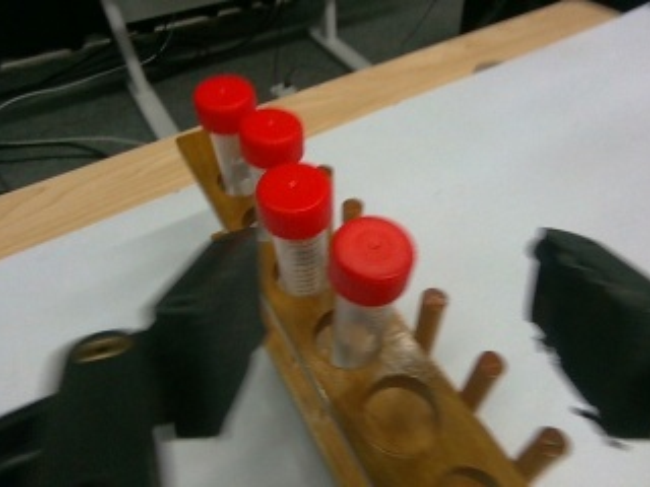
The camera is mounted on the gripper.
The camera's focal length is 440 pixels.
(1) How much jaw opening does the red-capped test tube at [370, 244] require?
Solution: 0.016 metres.
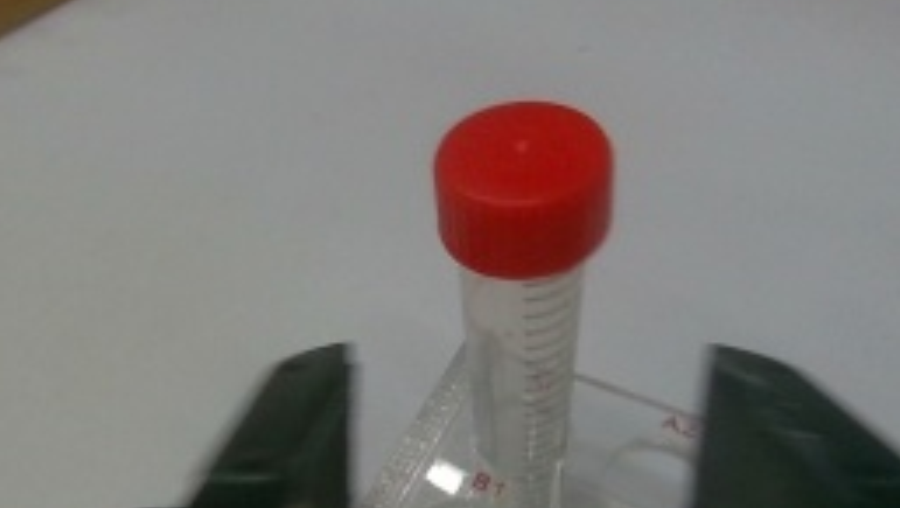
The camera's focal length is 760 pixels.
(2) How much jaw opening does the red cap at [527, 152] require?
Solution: 0.020 metres.
